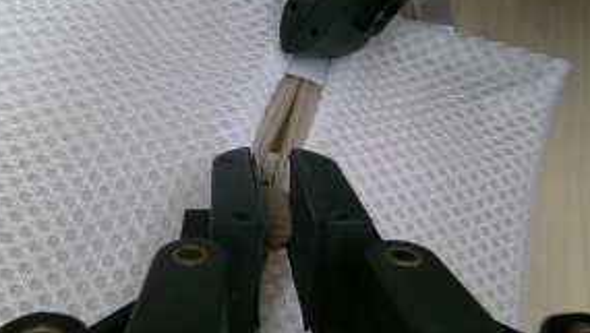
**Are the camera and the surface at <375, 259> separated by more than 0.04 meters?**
Yes

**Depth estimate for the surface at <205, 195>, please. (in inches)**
4.7

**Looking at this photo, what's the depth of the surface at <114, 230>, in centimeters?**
11.0

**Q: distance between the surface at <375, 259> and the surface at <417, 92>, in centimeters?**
9.6

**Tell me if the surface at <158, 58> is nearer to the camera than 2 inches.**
No

